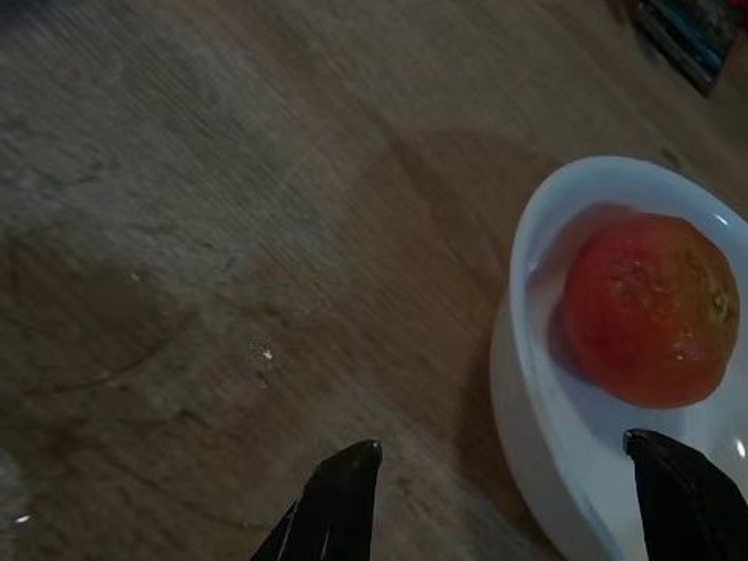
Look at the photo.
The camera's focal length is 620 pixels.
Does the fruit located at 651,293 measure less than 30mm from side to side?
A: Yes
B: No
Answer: B: No
